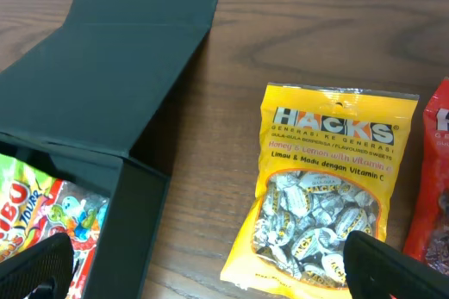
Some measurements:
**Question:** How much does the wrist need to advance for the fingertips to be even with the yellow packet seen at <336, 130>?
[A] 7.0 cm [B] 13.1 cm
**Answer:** [B]

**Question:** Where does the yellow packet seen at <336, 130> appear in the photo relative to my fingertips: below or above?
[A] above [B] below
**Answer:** [A]

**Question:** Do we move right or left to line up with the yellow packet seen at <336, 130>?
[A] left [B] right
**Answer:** [B]

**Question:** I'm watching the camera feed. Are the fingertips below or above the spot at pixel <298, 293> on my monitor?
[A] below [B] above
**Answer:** [B]

